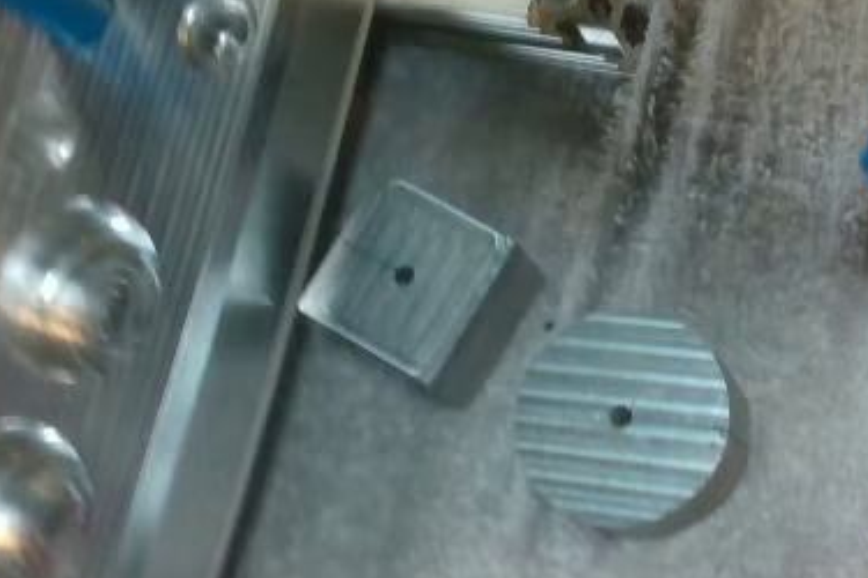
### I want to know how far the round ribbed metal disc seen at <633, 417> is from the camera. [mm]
308 mm

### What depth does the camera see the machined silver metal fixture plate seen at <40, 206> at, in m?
0.32 m

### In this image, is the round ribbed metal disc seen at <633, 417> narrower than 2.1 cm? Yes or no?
no

